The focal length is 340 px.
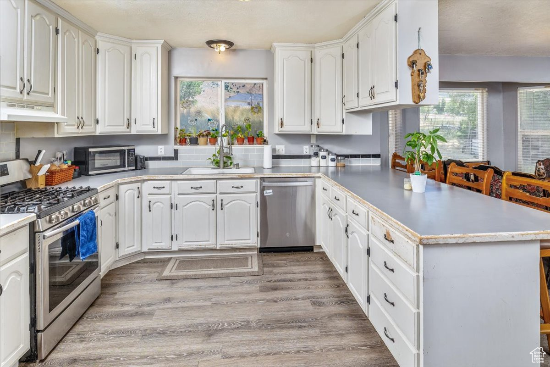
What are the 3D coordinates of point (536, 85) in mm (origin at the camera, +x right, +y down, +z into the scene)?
(4247, -1592, 5539)

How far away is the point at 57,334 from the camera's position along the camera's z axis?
2059mm

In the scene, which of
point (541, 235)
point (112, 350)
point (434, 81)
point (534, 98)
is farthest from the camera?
point (534, 98)

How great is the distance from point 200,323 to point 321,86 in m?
2.79

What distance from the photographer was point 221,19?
313 cm

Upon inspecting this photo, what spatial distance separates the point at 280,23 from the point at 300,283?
7.89 ft

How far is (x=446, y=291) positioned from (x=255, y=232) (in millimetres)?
2399

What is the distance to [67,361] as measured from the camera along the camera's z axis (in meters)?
1.92

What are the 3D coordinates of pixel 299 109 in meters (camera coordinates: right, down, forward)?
(0.28, -0.85, 3.95)

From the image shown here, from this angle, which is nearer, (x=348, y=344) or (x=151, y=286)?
(x=348, y=344)

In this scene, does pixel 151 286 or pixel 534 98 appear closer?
pixel 151 286

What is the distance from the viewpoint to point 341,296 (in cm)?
269

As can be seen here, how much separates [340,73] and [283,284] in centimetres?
239

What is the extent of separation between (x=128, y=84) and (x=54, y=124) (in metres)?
1.10

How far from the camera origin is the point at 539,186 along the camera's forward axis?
2.06m

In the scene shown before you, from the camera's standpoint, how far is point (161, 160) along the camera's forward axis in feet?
13.4

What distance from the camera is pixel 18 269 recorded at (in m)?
1.79

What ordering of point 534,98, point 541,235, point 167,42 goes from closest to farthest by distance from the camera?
point 541,235, point 167,42, point 534,98

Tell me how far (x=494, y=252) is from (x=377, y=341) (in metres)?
1.01

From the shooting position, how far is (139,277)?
312cm

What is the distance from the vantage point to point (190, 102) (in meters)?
4.18

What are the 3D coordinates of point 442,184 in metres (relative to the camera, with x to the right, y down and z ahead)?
(1.38, 0.01, 2.79)

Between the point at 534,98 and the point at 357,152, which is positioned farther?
the point at 534,98
